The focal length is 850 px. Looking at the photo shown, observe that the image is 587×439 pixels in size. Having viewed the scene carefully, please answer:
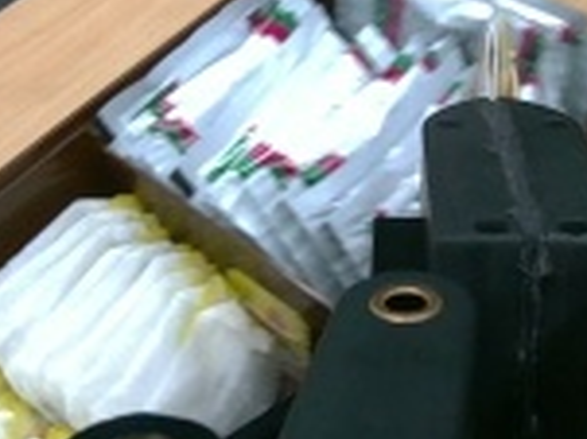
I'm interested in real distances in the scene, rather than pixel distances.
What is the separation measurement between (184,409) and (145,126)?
89 mm

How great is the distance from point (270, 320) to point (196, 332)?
2.5 centimetres

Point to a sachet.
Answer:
(503, 60)

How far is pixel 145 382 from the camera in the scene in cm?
24.2

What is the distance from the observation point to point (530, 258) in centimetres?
8.5

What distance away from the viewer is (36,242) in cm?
26.7

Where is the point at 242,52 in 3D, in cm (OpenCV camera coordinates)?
(-1.6, -5.5, 28.5)

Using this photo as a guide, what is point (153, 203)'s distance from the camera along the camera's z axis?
27.6 centimetres

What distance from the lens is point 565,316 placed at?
8.6 centimetres

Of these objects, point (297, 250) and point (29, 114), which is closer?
point (297, 250)

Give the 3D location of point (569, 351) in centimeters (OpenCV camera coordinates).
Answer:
(2.9, 1.4, 8.7)

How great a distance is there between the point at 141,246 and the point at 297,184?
5.5 centimetres

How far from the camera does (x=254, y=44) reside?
0.285 meters

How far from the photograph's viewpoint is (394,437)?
2.41 inches

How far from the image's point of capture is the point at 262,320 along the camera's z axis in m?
0.270

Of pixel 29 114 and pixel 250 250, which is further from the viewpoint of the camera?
pixel 29 114

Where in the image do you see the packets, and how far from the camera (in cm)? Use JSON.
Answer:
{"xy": [281, 114], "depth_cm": 27.3}

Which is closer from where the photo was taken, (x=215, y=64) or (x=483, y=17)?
(x=483, y=17)

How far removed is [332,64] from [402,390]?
22.6 centimetres
